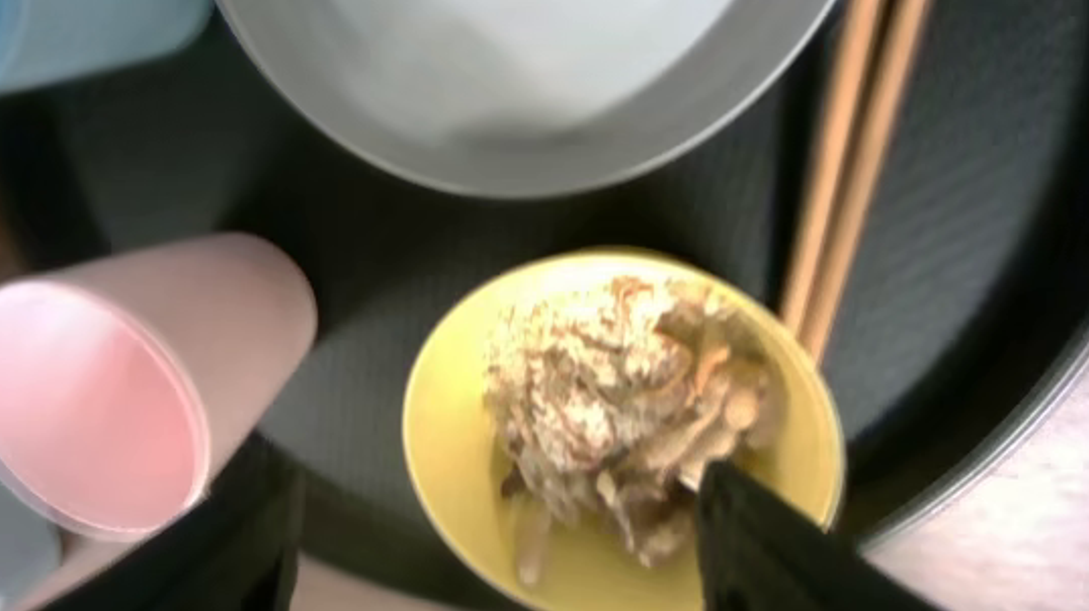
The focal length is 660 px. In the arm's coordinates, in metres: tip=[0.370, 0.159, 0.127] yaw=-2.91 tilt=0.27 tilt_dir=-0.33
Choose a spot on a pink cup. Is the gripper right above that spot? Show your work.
Pink cup: at (124, 361)
Where the gripper would land: (585, 247)
Error right in the image ≈ -0.138 m
Error up in the image ≈ -0.031 m
Image right, in the arm's axes = (cos(yaw), sin(yaw)) = (cos(-2.91), sin(-2.91)) = (-0.973, -0.230)
Image up, in the arm's axes = (-sin(yaw), cos(yaw)) = (0.230, -0.973)
Move = error right × image right + error up × image up = -0.138 × (-0.973, -0.230) + (-0.031) × (0.230, -0.973) = (0.127, 0.062) m
Goal = tip + move = (0.370, 0.159) + (0.127, 0.062) = (0.497, 0.221) m
Distance to move = √(0.127² + 0.062²) = 0.141 m
Lined up (within 0.02 m)? 0.141 ≥ 0.02, so no
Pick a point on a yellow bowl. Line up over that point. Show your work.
Yellow bowl: at (596, 581)
Where the gripper would land: (585, 247)
Error right in the image ≈ 0.011 m
Error up in the image ≈ -0.098 m
Image right, in the arm's axes = (cos(yaw), sin(yaw)) = (cos(-2.91), sin(-2.91)) = (-0.973, -0.230)
Image up, in the arm's axes = (-sin(yaw), cos(yaw)) = (0.230, -0.973)
Move = error right × image right + error up × image up = 0.011 × (-0.973, -0.230) + (-0.098) × (0.230, -0.973) = (-0.033, 0.093) m
Goal = tip + move = (0.370, 0.159) + (-0.033, 0.093) = (0.337, 0.252) m
Distance to move = √((-0.033)² + 0.093²) = 0.099 m
Lined up before the move (within 0.02 m)? 0.099 ≥ 0.02, so no
